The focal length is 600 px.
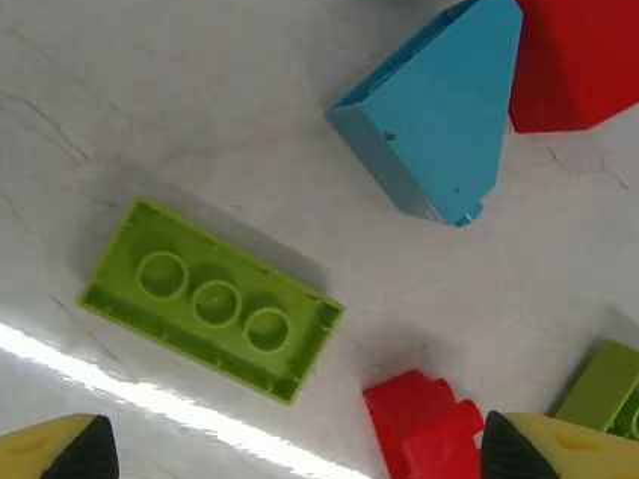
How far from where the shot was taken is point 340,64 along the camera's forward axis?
16.7cm

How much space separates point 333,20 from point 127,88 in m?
0.060

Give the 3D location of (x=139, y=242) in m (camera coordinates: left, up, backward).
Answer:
(0.046, -0.001, -0.149)

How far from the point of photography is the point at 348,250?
0.576ft

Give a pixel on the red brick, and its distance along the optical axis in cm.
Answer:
(438, 461), 15.8 cm

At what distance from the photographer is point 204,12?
15.5 centimetres

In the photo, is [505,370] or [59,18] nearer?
[59,18]

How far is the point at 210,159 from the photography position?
16.1cm

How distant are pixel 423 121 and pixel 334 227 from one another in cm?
4.5

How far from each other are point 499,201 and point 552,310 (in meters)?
0.042

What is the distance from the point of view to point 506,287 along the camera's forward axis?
19.2cm

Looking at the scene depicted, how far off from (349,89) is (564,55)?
56 mm

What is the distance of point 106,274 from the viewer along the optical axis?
148 mm

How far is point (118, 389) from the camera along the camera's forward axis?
16.4cm

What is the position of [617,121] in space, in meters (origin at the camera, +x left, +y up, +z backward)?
(-0.096, 0.038, -0.194)

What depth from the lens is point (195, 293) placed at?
0.500ft

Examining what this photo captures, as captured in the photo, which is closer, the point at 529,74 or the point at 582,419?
the point at 529,74
